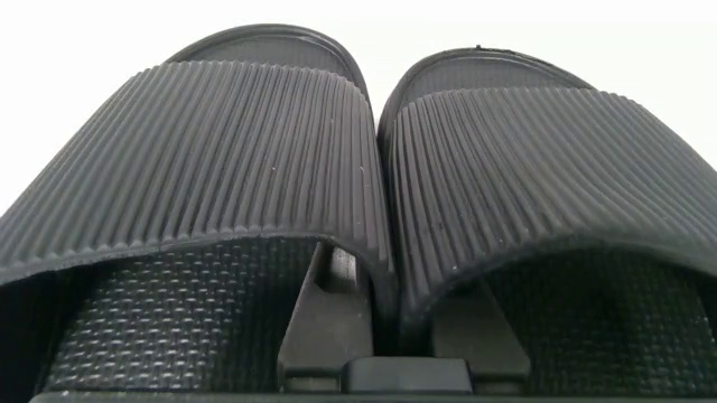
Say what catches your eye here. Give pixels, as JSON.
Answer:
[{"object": "straps", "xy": [225, 157]}]

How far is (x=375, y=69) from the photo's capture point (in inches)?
8.72

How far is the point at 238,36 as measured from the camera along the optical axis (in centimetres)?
14.1
